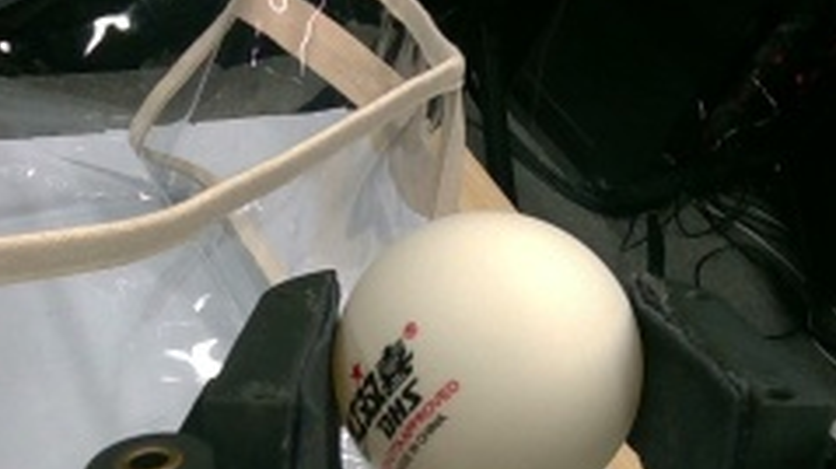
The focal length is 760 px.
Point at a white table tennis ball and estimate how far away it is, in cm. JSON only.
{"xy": [487, 334], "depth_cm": 8.5}
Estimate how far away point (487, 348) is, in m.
0.084
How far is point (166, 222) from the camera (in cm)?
15.3
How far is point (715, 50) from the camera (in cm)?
143.4
